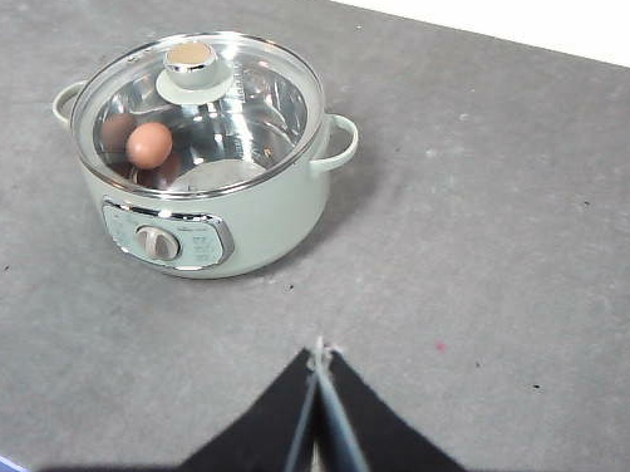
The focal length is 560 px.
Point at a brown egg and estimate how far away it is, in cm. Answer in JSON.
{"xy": [151, 139], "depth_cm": 58.3}
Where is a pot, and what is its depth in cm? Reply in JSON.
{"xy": [208, 191], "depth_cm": 47.5}
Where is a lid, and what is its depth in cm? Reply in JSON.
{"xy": [197, 114], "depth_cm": 60.2}
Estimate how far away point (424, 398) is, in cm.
49.8
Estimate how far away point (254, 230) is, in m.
0.513
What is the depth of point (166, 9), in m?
0.883
